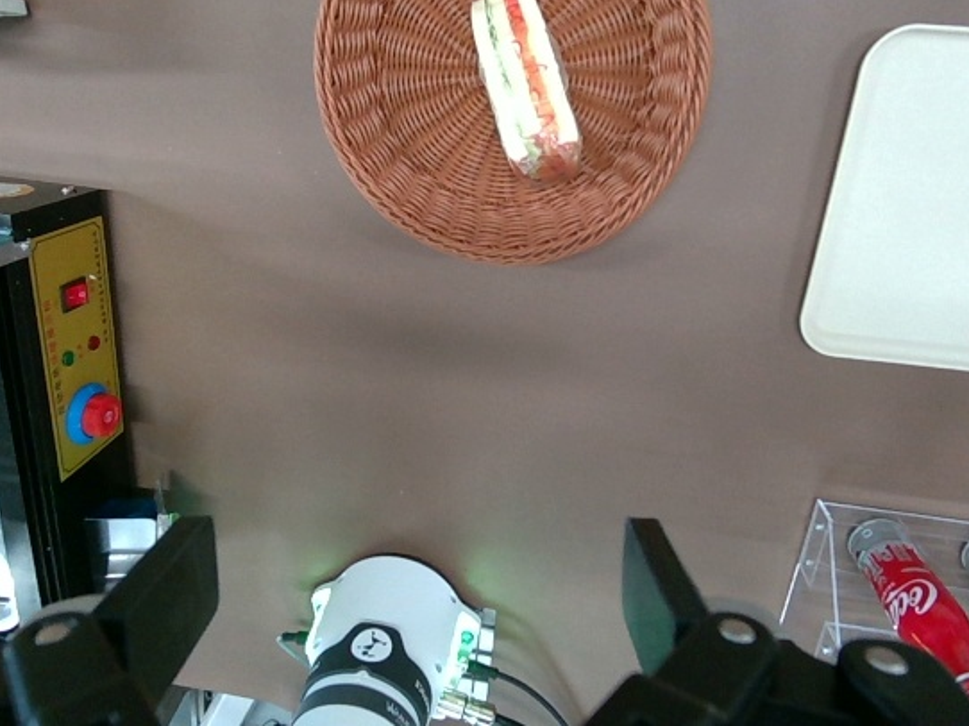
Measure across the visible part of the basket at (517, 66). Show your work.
Physical size ~ 29.0 cm
Opposite edges: (315, 66), (708, 66)
Size in the image = 708 - 315 = 393 px
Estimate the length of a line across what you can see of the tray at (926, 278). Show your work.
Physical size ~ 27.0 cm
Opposite edges: (921, 363), (941, 27)
Size in the image = sqrt((941 - 921)**2 + (363 - 27)**2) = 337 px
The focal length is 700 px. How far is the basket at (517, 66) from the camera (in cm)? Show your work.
Distance from the camera = focal length * physical size / size in the image = 700 * 29.0 / 393 = 51.7 cm
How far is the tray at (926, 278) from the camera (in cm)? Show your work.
Distance from the camera = focal length * physical size / size in the image = 700 * 27.0 / 337 = 56.1 cm
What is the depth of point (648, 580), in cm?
12.4
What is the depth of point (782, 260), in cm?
58.0
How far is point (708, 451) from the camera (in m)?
0.651
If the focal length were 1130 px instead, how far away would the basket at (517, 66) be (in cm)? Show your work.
Distance from the camera = focal length * physical size / size in the image = 1130 * 29.0 / 393 = 83.4 cm
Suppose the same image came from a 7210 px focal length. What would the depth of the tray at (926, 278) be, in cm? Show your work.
Distance from the camera = focal length * physical size / size in the image = 7210 * 27.0 / 337 = 577.7 cm
